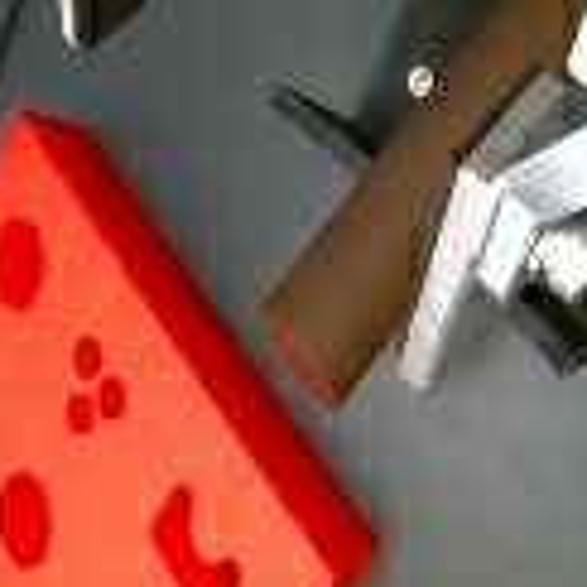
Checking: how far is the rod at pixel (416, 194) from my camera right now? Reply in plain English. It's 9.4 inches away.
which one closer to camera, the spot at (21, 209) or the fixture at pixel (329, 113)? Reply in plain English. The closer one is the fixture at pixel (329, 113).
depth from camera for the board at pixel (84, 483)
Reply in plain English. Its depth is about 13.4 inches.
